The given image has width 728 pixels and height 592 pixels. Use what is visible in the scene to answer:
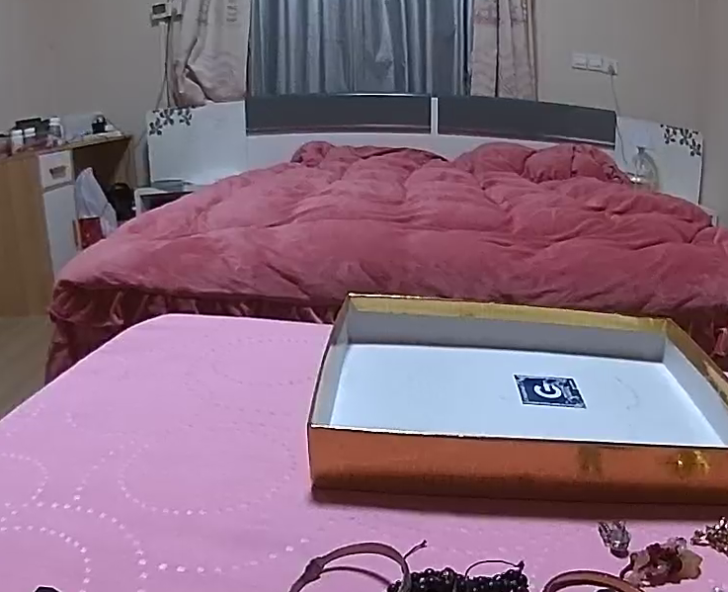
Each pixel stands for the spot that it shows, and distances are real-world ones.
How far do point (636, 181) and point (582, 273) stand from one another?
1.984 m

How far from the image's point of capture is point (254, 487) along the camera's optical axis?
1.057 ft

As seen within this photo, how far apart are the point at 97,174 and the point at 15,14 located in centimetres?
107.5

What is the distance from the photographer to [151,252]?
1.209m

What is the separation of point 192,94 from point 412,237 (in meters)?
2.244

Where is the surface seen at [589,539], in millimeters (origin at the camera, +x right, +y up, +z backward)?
(120, -121, -282)

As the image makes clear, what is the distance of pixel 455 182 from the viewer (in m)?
1.955

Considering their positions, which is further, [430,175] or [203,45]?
[203,45]

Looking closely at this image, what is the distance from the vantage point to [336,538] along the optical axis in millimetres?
284

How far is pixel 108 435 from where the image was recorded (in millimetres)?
375

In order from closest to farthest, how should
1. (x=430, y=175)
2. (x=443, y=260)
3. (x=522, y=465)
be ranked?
1. (x=522, y=465)
2. (x=443, y=260)
3. (x=430, y=175)

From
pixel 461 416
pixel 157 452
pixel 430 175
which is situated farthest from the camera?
pixel 430 175

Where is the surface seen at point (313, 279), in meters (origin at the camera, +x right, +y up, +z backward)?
(-0.092, 0.032, -1.120)

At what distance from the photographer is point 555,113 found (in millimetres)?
2799

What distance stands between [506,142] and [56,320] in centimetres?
226.1

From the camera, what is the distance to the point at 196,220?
140.7 centimetres

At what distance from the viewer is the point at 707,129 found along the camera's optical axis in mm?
2692

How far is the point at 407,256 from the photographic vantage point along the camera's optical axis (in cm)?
113.1

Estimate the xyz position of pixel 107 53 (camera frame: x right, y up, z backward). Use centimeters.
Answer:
(-136.3, 140.9, -298.0)

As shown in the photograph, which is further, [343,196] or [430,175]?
[430,175]

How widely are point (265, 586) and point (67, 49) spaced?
3545 mm

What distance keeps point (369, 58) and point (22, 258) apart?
6.238 ft

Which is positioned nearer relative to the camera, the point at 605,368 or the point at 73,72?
the point at 605,368
